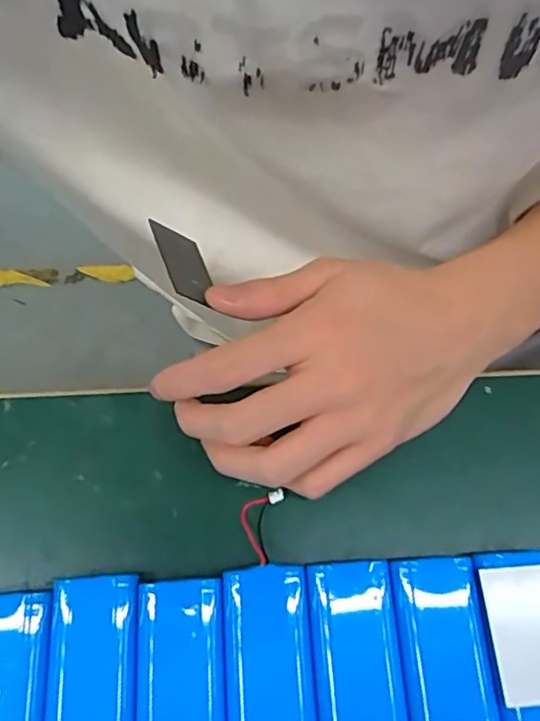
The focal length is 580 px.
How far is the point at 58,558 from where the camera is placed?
27.6cm

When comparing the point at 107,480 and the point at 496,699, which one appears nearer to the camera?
the point at 496,699

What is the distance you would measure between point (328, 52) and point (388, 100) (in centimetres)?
4.1

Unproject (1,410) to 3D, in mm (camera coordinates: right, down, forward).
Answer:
(-138, 24, 298)

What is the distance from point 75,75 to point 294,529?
0.765 ft

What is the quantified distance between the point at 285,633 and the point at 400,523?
0.073 meters

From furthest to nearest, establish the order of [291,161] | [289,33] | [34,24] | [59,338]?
1. [59,338]
2. [291,161]
3. [34,24]
4. [289,33]

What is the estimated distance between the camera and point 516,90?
0.249m

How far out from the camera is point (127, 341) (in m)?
1.040

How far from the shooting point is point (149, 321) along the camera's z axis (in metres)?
1.047

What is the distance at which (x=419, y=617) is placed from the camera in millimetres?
259

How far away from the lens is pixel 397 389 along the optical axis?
266 mm

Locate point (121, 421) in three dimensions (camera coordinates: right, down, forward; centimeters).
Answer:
(-7.6, 3.0, 29.6)

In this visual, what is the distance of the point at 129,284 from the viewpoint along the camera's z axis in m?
1.086

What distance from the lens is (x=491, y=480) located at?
0.294 meters

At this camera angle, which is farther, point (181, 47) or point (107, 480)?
point (107, 480)

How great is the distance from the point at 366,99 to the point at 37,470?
0.233 m

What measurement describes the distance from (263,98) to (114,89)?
0.257 feet

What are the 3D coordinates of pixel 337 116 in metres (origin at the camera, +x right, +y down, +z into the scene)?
(0.030, -0.110, 0.254)

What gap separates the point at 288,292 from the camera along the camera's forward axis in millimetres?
262

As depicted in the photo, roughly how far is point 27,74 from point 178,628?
251 millimetres

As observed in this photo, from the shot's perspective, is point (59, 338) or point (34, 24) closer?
point (34, 24)

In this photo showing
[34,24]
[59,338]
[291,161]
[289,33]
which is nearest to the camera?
[289,33]
